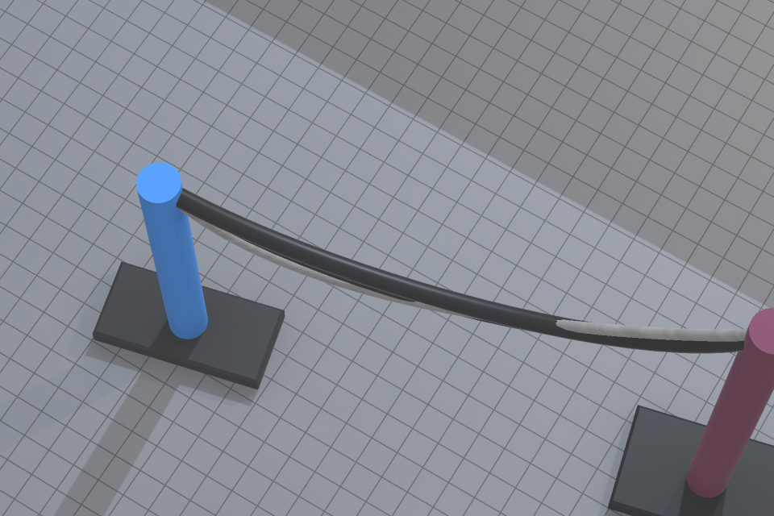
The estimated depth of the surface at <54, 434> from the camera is 5 ft.
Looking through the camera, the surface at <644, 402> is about 5 ft away.
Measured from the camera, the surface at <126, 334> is 5 ft away.
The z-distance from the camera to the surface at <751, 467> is 5 ft.
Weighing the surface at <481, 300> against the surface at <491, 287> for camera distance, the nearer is the surface at <481, 300>.
